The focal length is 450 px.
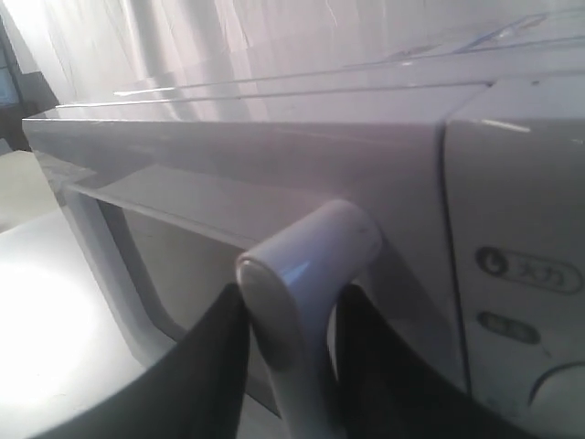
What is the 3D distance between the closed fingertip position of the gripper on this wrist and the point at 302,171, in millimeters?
42

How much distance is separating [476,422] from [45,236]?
2.797 feet

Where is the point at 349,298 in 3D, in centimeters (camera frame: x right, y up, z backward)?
(1.4, -2.4, -10.9)

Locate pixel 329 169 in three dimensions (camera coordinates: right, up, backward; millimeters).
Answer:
(10, 8, -116)

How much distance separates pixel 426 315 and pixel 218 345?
2.14 inches

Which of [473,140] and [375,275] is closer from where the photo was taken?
[473,140]

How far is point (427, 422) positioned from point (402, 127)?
0.057m

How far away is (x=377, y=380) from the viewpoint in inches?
3.24

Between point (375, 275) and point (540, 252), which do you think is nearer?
point (540, 252)

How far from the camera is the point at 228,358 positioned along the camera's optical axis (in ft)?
0.253

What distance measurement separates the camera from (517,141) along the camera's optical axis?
81 millimetres

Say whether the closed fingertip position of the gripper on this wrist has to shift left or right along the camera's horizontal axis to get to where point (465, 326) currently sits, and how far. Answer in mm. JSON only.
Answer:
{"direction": "right", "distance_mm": 38}

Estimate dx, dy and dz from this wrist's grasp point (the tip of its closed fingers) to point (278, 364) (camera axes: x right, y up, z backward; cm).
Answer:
(-0.5, -0.4, 1.5)

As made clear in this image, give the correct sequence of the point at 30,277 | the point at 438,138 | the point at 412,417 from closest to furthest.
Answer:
the point at 412,417 → the point at 438,138 → the point at 30,277

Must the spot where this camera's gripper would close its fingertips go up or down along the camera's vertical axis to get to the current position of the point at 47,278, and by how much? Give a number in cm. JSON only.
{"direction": "down", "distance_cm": 7.3}

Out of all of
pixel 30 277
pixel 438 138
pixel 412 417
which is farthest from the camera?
pixel 30 277

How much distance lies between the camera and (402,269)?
11.0cm

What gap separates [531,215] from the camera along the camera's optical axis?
8.3cm

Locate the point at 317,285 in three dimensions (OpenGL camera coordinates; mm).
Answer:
(6, -18, -98)

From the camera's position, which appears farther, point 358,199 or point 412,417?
point 358,199

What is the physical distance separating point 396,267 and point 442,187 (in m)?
0.027

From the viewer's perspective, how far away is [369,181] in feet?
0.351

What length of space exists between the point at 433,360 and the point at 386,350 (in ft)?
0.108

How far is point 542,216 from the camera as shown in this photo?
8.2 cm

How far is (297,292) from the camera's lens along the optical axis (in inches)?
3.73

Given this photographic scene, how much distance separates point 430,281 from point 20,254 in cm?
79.0

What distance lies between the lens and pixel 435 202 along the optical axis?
9.7 centimetres
